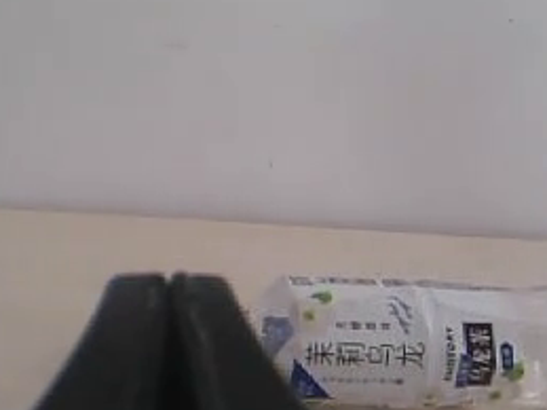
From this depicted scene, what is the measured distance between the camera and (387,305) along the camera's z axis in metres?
0.532

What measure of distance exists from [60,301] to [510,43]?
35.8cm

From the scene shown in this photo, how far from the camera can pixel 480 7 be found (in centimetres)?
71.8

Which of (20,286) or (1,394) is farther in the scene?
(20,286)

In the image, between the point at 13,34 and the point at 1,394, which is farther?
the point at 13,34

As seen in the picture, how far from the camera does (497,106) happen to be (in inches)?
29.80

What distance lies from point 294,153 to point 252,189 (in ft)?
0.130

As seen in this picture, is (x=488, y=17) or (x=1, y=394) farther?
(x=488, y=17)

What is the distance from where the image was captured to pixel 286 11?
0.691 meters

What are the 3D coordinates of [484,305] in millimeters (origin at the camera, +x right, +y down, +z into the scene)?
(105, 49, 547)

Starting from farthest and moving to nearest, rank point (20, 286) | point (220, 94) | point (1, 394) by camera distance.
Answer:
point (220, 94) → point (20, 286) → point (1, 394)

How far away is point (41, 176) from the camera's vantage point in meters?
0.705

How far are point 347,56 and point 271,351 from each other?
25.7cm

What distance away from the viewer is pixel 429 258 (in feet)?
2.405

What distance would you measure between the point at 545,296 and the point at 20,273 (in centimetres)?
29.6

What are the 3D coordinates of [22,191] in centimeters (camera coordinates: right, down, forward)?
(-17.3, -0.9, 70.7)

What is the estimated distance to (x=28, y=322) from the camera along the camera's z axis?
0.575 metres

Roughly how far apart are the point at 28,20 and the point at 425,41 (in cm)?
27.1

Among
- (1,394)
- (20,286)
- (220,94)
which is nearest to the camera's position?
(1,394)

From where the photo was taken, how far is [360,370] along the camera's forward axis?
521mm

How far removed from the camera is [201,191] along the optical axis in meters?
0.739

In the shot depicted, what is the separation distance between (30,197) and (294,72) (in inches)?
7.93

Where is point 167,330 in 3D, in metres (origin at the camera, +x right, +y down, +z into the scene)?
(-0.010, 0.012, 0.102)
